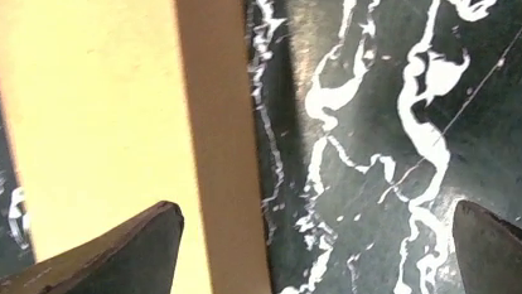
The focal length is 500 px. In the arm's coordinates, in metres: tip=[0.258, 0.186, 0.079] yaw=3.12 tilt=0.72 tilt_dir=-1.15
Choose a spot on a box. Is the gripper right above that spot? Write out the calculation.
Box: at (115, 42)
Spot straight below the gripper: (376, 163)
Offset right in the image ≈ -0.083 m
Offset up in the image ≈ 0.052 m
Image right, in the arm's axes = (cos(yaw), sin(yaw)) = (cos(3.12), sin(3.12)) = (-1.000, 0.022)
Image up, in the arm's axes = (-sin(yaw), cos(yaw)) = (-0.022, -1.000)
Move = offset right · image right + offset up · image up = -0.083 · (-1.000, 0.022) + 0.052 · (-0.022, -1.000) = (0.082, -0.054) m
New position = tip + move = (0.258, 0.186) + (0.082, -0.054) = (0.340, 0.132) m
Distance to move = √(0.082² + (-0.054)²) = 0.098 m
Lined up (within 0.02 m)? 0.098 ≥ 0.02, so no
